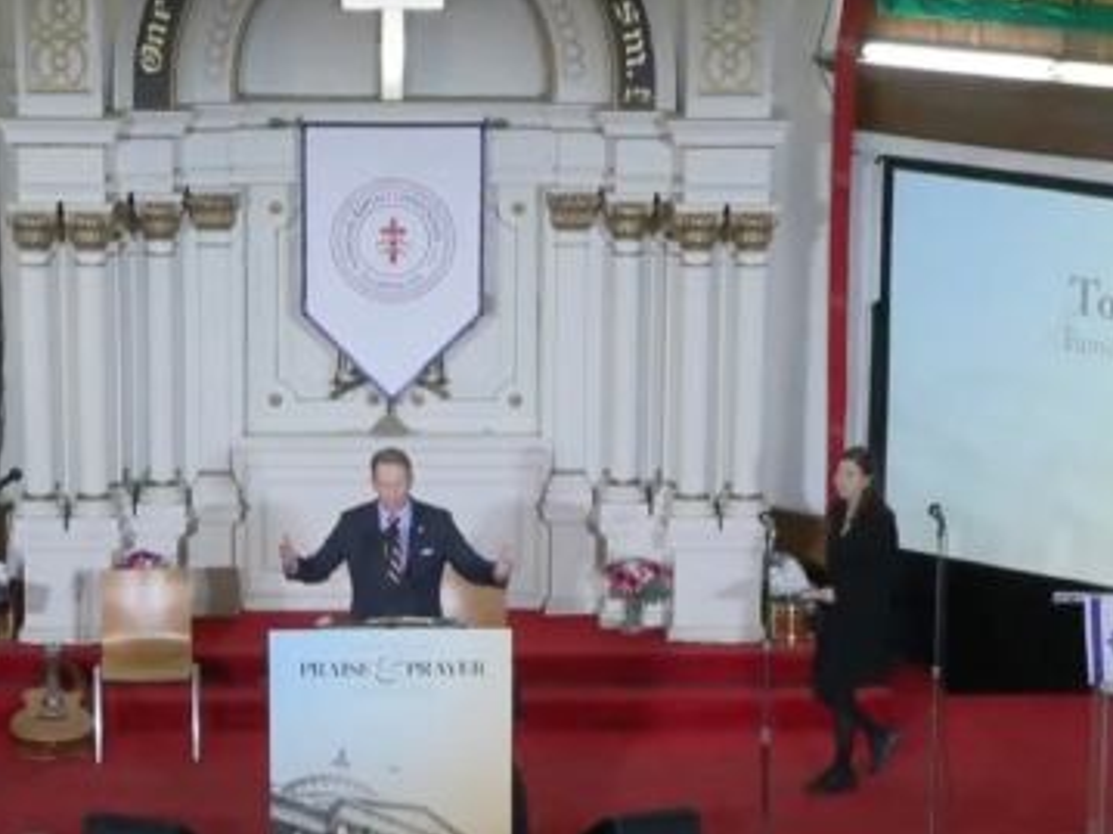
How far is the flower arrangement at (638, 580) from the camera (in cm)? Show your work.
Opposite edges: (602, 574), (673, 574)
Real span ≈ 32.5 cm
Apparent span = 673 - 602 = 71 px
Focal length ≈ 3960 px
Depth = focal length * real span / apparent span = 3960 * 32.5 / 71 = 1812.7 cm
